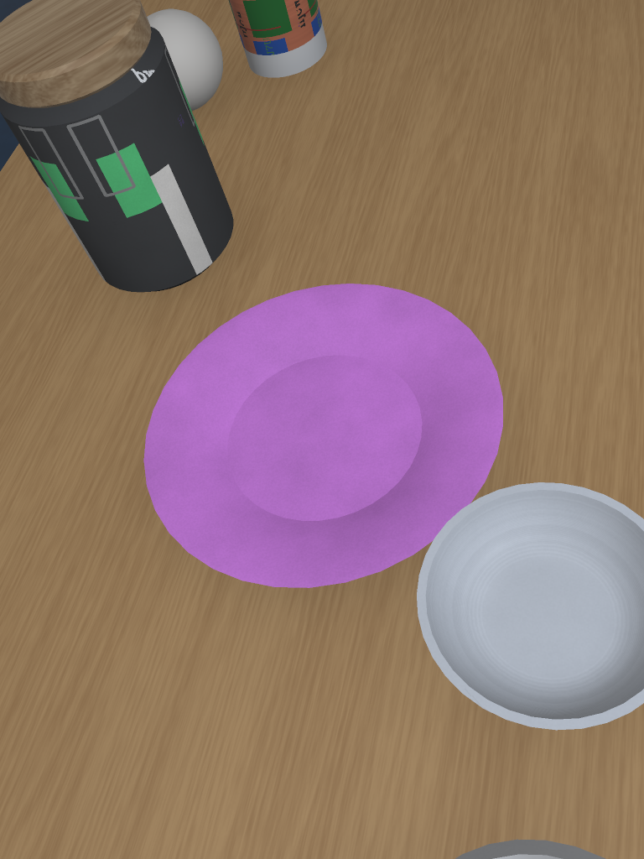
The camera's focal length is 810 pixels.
Prompt: Is the distance from the camera to the plate @ x=323, y=435 smaller than the distance from the camera to the bowl @ x=539, y=605?
Response: no

Prompt: What's the as-the-crow-flies distance from the plate @ x=323, y=435 to the surface at x=99, y=107? Roughly is fine.
Response: 16 centimetres

Prompt: If I'm looking through this camera, how far away is the jar @ x=113, y=139? Roughly is fine.
Response: 34 centimetres

Prompt: For this image, determine the depth of the surface at x=556, y=619. Roughly is fine.
Response: 27 centimetres

Prompt: Distance of the bowl @ x=539, y=605 relative to the jar @ x=113, y=139? Roughly is fine.
Response: 25 centimetres

Prompt: how far away is the surface at x=501, y=649 from the surface at x=561, y=722
Roughly is fine.
Response: 4 centimetres

Prompt: Tell me the distance between the surface at x=563, y=683 and the surface at x=145, y=694. Roughly is fine.
Response: 15 centimetres

